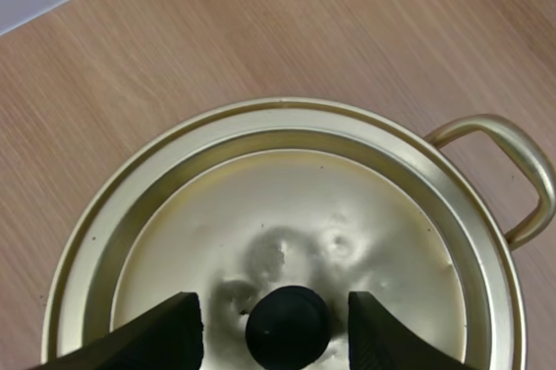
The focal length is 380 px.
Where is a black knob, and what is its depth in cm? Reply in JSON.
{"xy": [287, 332], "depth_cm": 11.8}
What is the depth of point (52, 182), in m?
0.215
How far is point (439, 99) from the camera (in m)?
0.233
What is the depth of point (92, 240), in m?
0.139
